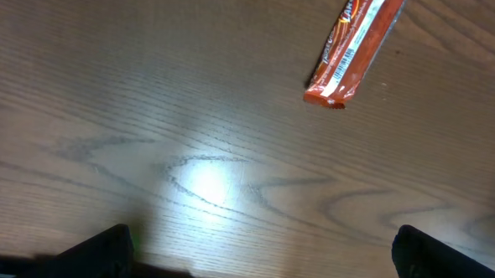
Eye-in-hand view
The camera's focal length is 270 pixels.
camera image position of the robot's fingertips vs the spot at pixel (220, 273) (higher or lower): Higher.
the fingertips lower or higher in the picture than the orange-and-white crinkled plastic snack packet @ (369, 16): Lower.
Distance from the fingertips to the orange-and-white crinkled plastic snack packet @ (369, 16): 242 mm.
